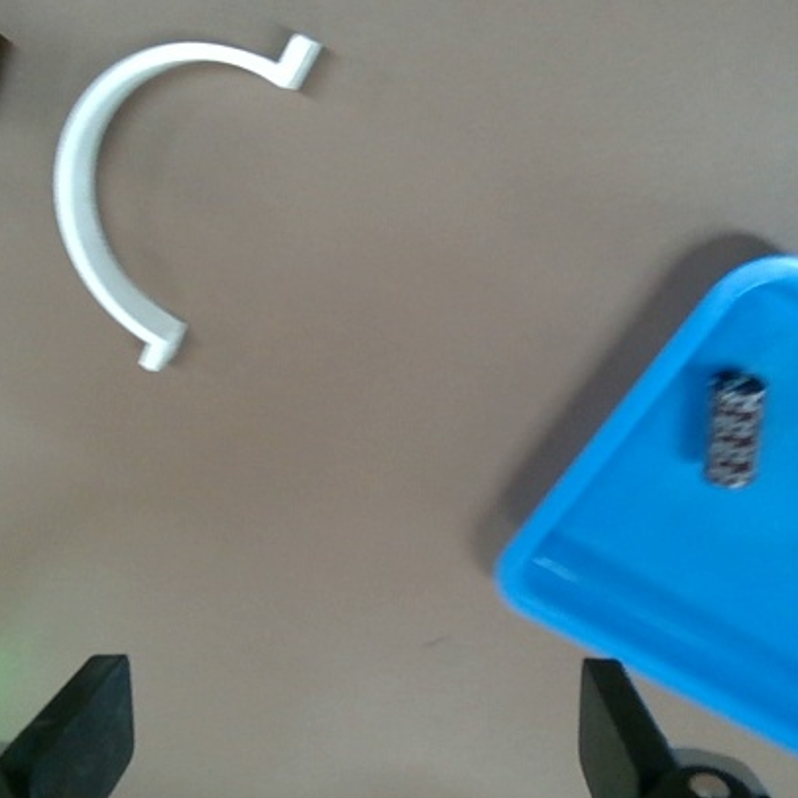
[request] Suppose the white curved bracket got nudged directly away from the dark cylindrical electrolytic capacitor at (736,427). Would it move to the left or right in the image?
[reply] left
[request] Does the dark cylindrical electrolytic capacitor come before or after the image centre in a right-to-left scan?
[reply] before
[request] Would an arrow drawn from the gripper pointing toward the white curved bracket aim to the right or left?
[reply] left
